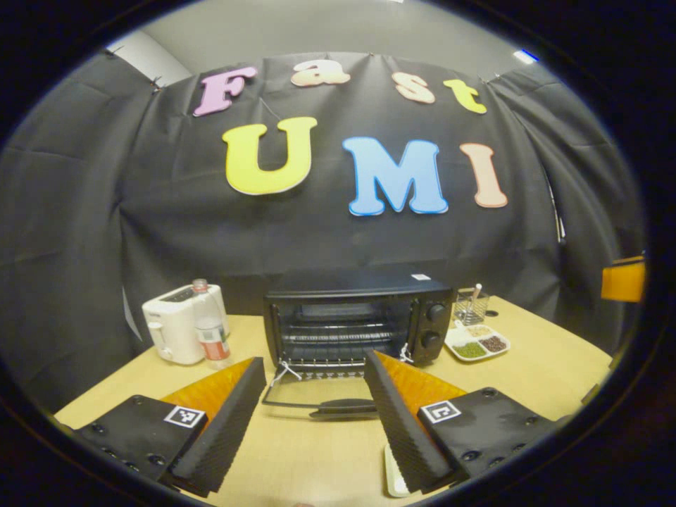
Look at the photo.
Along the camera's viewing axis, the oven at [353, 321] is 23.4 inches out.
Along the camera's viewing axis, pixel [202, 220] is 27.6 inches out.
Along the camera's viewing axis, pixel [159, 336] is 14.7 inches out.
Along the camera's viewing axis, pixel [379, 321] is 22.8 inches out.
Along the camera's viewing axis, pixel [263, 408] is 12.1 inches out.
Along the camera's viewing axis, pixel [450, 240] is 29.9 inches out.
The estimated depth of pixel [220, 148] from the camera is 27.4 inches.
